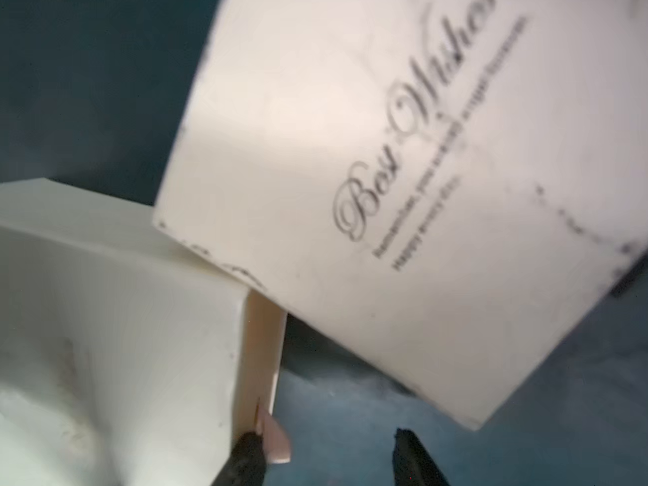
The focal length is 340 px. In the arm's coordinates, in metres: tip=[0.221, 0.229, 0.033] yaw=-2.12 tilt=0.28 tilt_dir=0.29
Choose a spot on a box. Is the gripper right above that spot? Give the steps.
Box: at (446, 141)
Going straight down, the gripper lands at: (330, 399)
Error right in the picture: about 0.025 m
Error up in the picture: about 0.078 m
Picture right, in the arm's axes = (cos(yaw), sin(yaw)) = (cos(-2.12), sin(-2.12)) = (-0.522, -0.853)
Picture up, in the arm's axes = (-sin(yaw), cos(yaw)) = (0.853, -0.522)
Move = error right * picture right + error up * picture up = 0.025 * (-0.522, -0.853) + 0.078 * (0.853, -0.522) = (0.053, -0.062) m
Goal = tip + move = (0.221, 0.229) + (0.053, -0.062) = (0.274, 0.167) m
Distance to move = sqrt(0.053^2 + (-0.062)^2) = 0.082 m
Lined up (within 0.02 m)? 0.082 >= 0.02, so no
